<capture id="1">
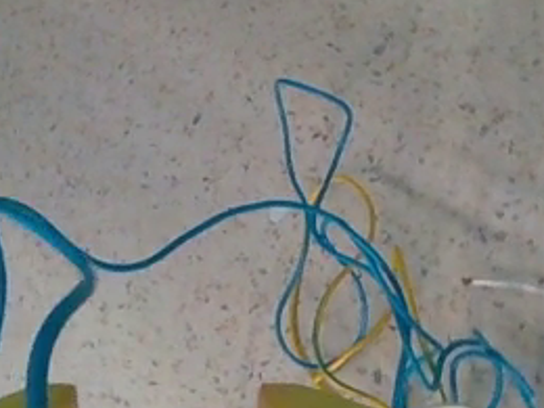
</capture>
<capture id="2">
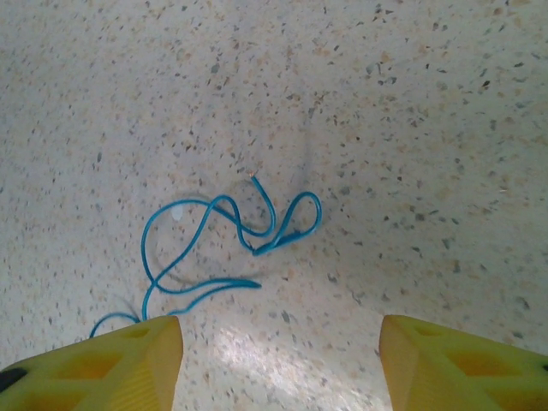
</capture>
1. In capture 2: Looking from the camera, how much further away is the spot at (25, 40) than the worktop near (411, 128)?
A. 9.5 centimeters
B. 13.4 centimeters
A
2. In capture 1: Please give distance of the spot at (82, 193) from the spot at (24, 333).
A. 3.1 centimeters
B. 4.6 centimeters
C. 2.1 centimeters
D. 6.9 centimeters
D
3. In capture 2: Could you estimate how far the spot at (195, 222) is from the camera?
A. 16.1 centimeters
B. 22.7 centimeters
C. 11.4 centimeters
A
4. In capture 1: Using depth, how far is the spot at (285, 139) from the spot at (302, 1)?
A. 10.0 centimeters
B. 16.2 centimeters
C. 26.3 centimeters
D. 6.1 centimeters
D
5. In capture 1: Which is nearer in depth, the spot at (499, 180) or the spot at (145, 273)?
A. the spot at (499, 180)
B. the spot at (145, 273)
A
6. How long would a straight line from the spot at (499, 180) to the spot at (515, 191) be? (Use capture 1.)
0.6 centimeters.
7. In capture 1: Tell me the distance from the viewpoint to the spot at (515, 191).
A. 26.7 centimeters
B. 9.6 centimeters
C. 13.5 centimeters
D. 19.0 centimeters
A
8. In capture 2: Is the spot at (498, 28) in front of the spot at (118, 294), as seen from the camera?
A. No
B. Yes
B
